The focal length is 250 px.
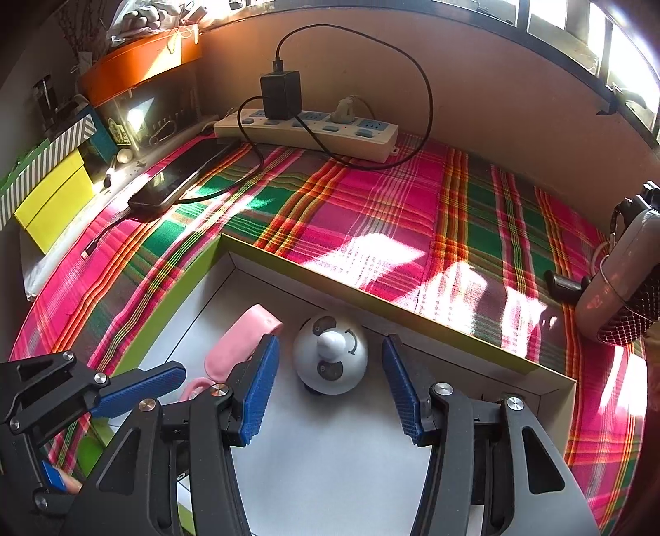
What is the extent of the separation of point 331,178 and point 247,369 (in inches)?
7.90

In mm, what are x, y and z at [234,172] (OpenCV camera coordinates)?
(-105, -117, 254)

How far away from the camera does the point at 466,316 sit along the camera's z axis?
15.2 centimetres

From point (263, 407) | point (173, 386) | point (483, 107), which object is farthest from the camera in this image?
point (483, 107)

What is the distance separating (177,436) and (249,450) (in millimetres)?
61

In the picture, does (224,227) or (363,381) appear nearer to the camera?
(363,381)

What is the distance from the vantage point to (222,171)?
258 mm

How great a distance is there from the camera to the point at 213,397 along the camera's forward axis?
0.071 meters

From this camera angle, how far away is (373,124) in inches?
10.70

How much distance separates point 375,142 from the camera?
24.2 cm

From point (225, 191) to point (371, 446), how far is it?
0.813ft

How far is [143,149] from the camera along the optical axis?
31.7 cm

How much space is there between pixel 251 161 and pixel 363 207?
15.1cm

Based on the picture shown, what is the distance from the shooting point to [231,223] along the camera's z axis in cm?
20.0

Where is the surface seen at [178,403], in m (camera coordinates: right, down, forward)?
(-0.053, 0.045, 0.070)

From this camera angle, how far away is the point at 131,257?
0.185m

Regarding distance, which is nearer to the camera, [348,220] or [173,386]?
[173,386]
